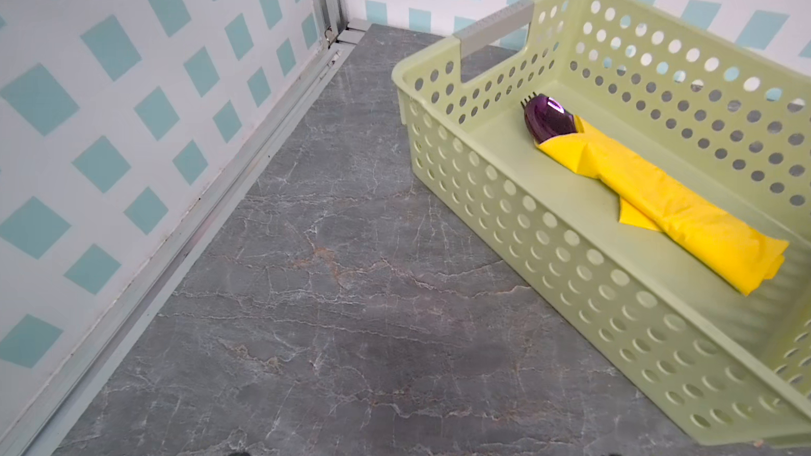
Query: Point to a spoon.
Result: (548,118)
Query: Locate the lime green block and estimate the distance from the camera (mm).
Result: I'd need a view that shows the lime green block, and this one doesn't.
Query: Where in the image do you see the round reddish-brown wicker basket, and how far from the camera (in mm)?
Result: This photo doesn't show any round reddish-brown wicker basket.
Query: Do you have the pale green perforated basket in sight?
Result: yep
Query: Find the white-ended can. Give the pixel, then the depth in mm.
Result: This image doesn't seem to have a white-ended can in it.
